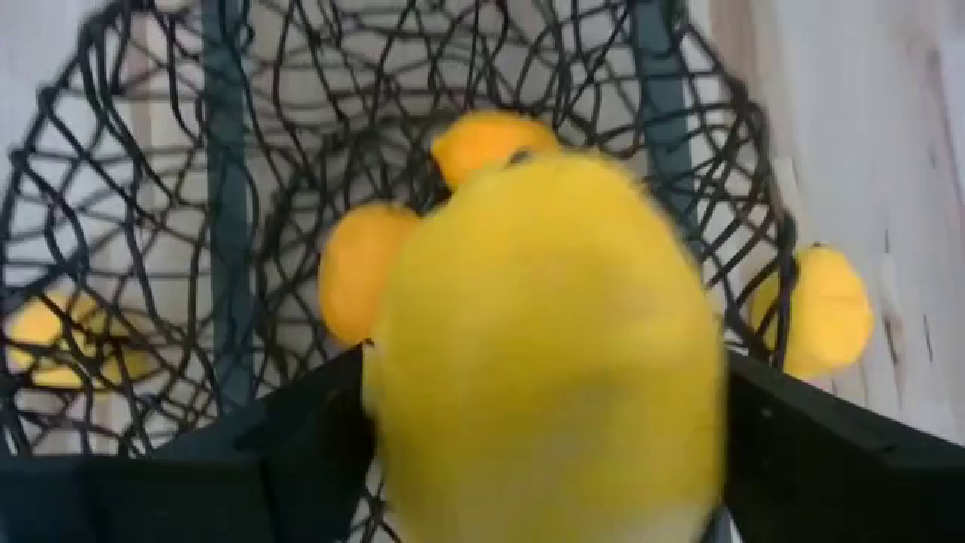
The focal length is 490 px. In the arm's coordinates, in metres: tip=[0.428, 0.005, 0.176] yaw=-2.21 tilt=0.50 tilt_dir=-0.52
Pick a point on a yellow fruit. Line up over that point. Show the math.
Yellow fruit: pixel (373, 228)
Spot straight below the gripper: (534, 359)
Error right in the image ≈ -0.071 m
Error up in the image ≈ 0.055 m
Image right, in the arm's axes = (cos(yaw), sin(yaw)) = (cos(-2.21), sin(-2.21)) = (-0.597, -0.803)
Image up, in the arm's axes = (-sin(yaw), cos(yaw)) = (0.803, -0.597)
Move = error right * image right + error up * image up = -0.071 * (-0.597, -0.803) + 0.055 * (0.803, -0.597) = (0.087, 0.024) m
Target = tip + move = (0.428, 0.005) + (0.087, 0.024) = (0.515, 0.029) m
Distance to move = sqrt(0.087^2 + 0.024^2) = 0.090 m
Lined up before the move (within 0.02 m)? 0.090 >= 0.02, so no
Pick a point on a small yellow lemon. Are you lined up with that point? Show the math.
Small yellow lemon: pixel (833, 317)
Spot straight below the gripper: (534, 359)
Error right in the image ≈ 0.152 m
Error up in the image ≈ 0.017 m
Image right, in the arm's axes = (cos(yaw), sin(yaw)) = (cos(-2.21), sin(-2.21)) = (-0.597, -0.803)
Image up, in the arm's axes = (-sin(yaw), cos(yaw)) = (0.803, -0.597)
Move = error right * image right + error up * image up = 0.152 * (-0.597, -0.803) + 0.017 * (0.803, -0.597) = (-0.077, -0.132) m
Target = tip + move = (0.428, 0.005) + (-0.077, -0.132) = (0.351, -0.127) m
Distance to move = sqrt((-0.077)^2 + (-0.132)^2) = 0.153 m
Lined up (within 0.02 m)? 0.153 >= 0.02, so no
